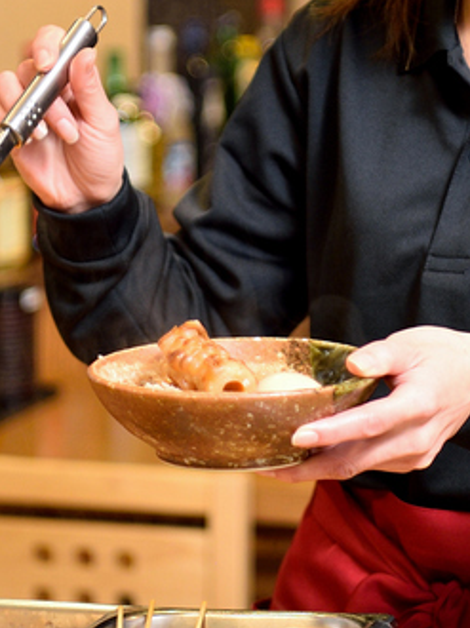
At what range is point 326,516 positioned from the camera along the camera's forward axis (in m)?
1.24

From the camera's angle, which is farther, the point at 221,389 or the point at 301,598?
the point at 301,598

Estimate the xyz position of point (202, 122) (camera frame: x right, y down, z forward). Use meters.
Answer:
(-0.06, -0.38, 3.29)

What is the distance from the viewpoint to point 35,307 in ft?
7.85

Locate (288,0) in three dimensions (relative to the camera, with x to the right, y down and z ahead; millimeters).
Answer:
(127, -753, 3988)

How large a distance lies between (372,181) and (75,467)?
0.86 meters

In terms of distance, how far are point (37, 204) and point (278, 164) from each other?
203 mm

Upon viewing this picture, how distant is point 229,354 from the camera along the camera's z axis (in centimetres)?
105

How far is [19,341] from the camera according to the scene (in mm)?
2367

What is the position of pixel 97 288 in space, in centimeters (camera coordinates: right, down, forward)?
(-10, -2, 119)

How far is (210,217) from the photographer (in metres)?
1.30

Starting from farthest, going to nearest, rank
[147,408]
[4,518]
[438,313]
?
1. [4,518]
2. [438,313]
3. [147,408]

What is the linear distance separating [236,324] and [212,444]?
379mm

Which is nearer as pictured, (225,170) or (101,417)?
(225,170)

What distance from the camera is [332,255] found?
1.22 m

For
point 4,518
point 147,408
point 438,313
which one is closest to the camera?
point 147,408

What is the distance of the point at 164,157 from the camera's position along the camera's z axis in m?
3.09

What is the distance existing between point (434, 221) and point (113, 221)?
0.74ft

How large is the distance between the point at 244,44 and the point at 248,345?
7.90ft

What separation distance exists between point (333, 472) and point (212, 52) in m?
2.60

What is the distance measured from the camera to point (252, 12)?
3.73 m

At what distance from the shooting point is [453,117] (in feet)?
3.87
